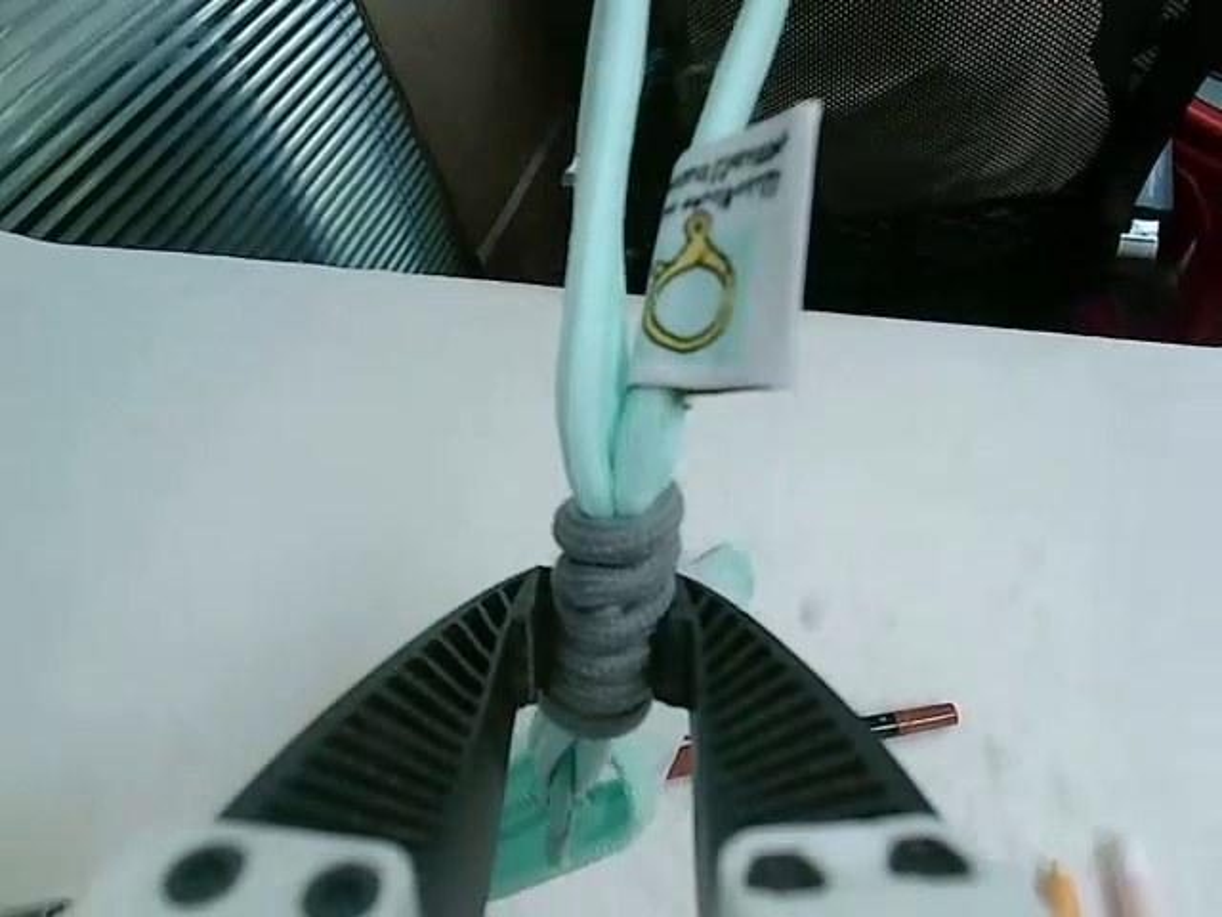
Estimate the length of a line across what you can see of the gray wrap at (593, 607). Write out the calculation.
Actual size ≈ 1.6 cm
Edge pixels: (554, 604), (663, 614)
Size in the image = √((663 - 554)² + (614 - 604)²) = 109 px
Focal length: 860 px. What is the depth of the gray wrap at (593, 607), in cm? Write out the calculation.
Distance = focal length × actual size / size in the image = 860 × 1.6 / 109 = 12.6 cm
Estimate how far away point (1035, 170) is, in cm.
72.7
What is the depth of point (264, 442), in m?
0.491
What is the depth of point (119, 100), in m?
0.797
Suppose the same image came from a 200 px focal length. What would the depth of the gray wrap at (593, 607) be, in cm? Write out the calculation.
Distance = focal length × actual size / size in the image = 200 × 1.6 / 109 = 2.9 cm
